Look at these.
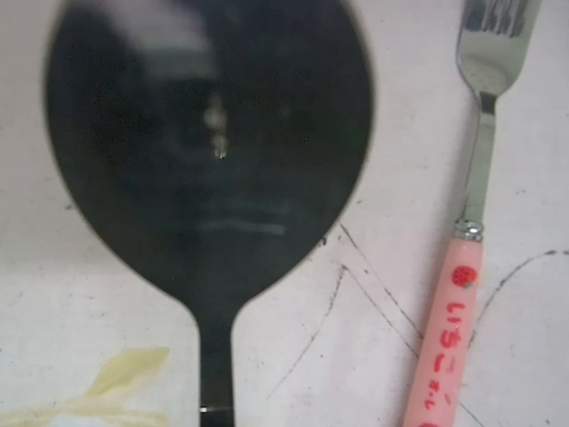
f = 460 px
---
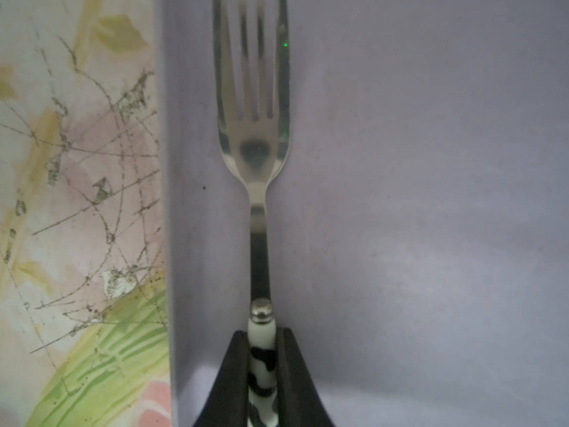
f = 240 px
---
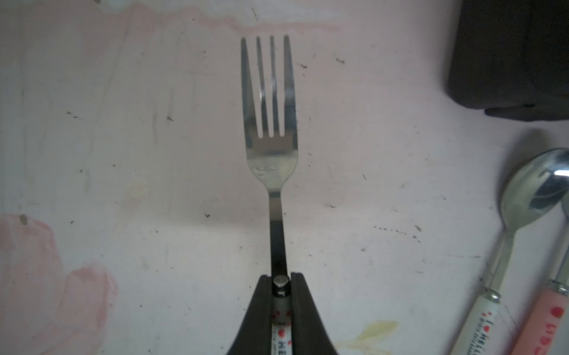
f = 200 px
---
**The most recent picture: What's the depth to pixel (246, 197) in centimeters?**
12.5 cm.

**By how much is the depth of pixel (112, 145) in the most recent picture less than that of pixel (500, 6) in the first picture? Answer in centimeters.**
4.6 cm.

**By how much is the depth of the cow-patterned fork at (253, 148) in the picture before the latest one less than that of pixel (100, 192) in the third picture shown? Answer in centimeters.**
4.1 cm.

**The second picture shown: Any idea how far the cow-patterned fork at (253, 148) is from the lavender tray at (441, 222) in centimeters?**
6.5 cm.

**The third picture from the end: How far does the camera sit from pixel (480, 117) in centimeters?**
16.5 cm.

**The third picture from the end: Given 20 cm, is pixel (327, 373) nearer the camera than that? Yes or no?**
Yes.

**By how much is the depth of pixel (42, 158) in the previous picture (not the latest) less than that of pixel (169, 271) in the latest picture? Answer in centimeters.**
3.3 cm.

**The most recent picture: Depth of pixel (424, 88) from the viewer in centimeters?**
12.2 cm.

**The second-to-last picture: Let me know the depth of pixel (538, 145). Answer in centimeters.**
7.5 cm.

